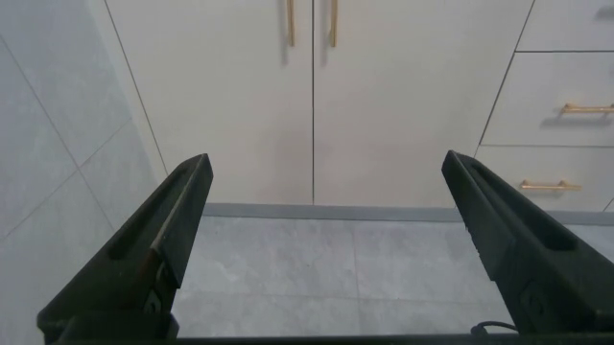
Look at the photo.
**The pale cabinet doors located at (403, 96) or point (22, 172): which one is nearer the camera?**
point (22, 172)

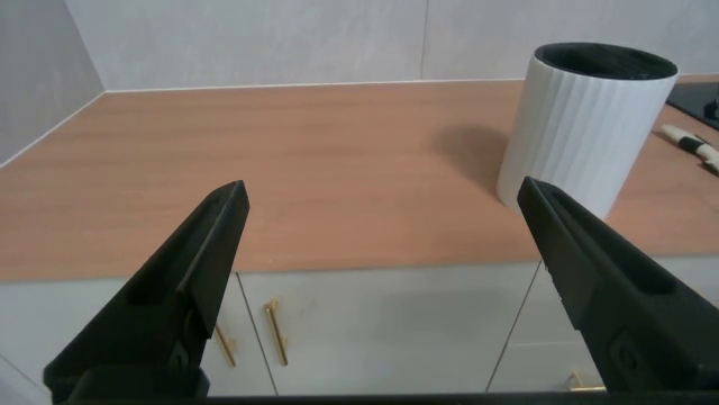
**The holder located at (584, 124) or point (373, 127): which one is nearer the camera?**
the holder located at (584, 124)

